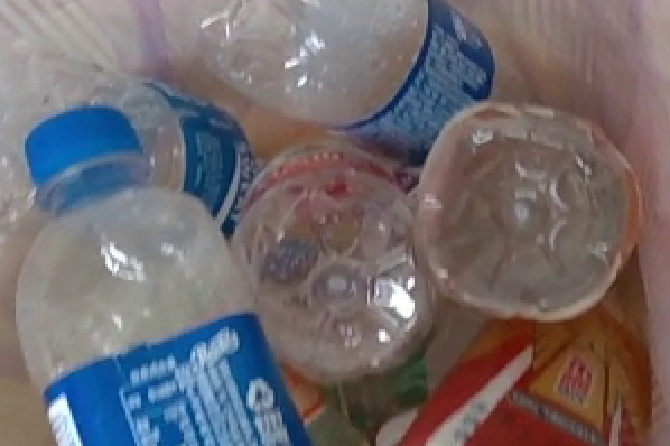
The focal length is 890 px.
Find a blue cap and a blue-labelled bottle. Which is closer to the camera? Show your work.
Blue cap: at (79, 135), depth ≈ 23.4 cm
Blue-labelled bottle: at (173, 415), depth ≈ 20.0 cm
Depths: 20.0 < 23.4
Closer: blue-labelled bottle
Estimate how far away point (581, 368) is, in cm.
23.2
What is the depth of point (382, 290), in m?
0.243
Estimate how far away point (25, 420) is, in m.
0.324
